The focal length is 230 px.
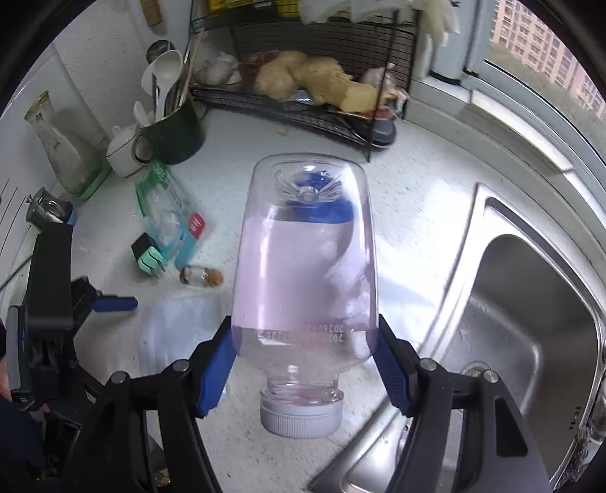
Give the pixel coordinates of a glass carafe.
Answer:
(61,144)

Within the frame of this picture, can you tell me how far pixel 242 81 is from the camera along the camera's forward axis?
298mm

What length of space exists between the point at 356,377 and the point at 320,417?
4.28 inches

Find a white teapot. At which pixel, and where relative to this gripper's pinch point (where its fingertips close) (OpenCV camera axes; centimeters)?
(121,152), offset (-30.5, -21.4, 13.3)

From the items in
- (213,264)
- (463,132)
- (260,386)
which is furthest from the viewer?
(463,132)

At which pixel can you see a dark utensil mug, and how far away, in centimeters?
[178,137], 26.6 centimeters

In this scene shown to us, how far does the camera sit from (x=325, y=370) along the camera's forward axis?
9.2 centimetres

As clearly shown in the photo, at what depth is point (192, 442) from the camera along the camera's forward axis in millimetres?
41

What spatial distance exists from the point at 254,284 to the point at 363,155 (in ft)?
0.80

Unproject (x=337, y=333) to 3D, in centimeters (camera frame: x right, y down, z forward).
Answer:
(1.4, 3.2, 9.3)

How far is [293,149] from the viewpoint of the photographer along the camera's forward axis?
0.909ft

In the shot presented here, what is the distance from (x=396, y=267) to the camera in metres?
0.21

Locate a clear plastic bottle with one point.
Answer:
(303, 266)

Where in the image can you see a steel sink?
[530,303]

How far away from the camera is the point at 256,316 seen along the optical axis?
95mm

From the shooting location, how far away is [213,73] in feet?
0.93

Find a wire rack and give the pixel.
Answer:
[303,114]

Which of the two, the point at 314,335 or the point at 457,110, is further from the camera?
the point at 457,110

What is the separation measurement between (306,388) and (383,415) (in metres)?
0.13

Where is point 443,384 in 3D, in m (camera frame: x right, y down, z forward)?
(0.048, 0.043, 0.060)

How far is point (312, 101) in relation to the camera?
25.9 centimetres

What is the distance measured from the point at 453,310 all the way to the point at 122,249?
397 millimetres

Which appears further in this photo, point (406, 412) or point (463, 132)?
point (463, 132)
